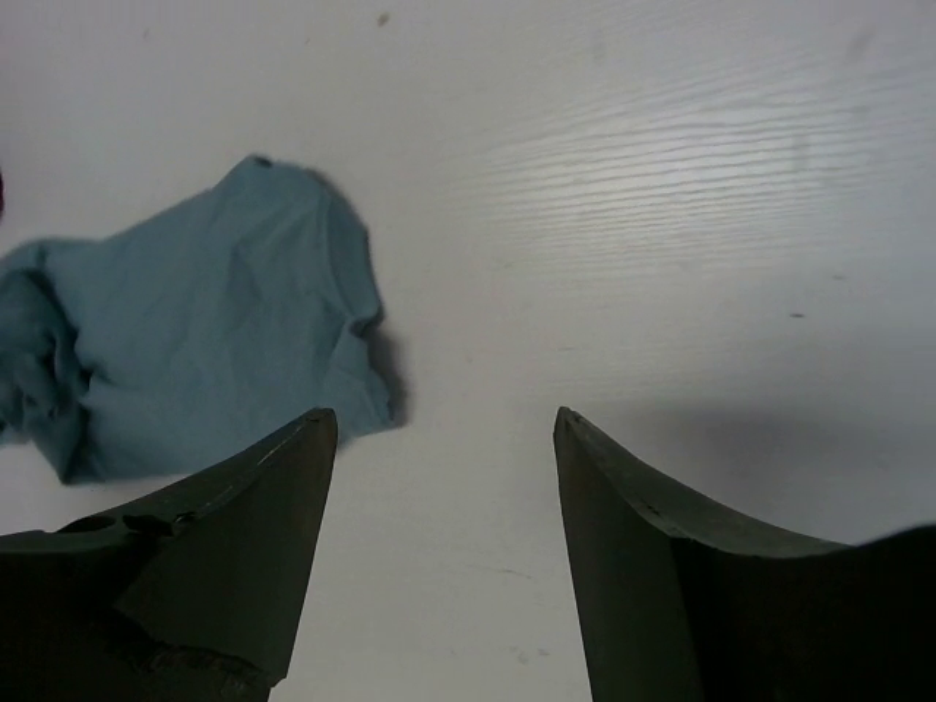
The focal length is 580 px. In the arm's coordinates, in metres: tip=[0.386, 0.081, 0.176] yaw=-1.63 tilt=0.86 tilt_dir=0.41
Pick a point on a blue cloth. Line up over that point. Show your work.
Blue cloth: pixel (164, 342)
Going straight down, the gripper lands at: (607, 352)
Gap right in the image ≈ -0.306 m
Gap up in the image ≈ -0.010 m
Image right, in the arm's axes = (cos(yaw), sin(yaw)) = (cos(-1.63), sin(-1.63)) = (-0.059, -0.998)
Image up, in the arm's axes = (-sin(yaw), cos(yaw)) = (0.998, -0.059)
Move = gap right · image right + gap up · image up = -0.306 · (-0.059, -0.998) + (-0.010) · (0.998, -0.059) = (0.008, 0.306) m
Goal = tip + move = (0.386, 0.081) + (0.008, 0.306) = (0.394, 0.387) m
Distance to move = √(0.008² + 0.306²) = 0.306 m
Already lined up (within 0.02 m)? 0.306 ≥ 0.02, so no
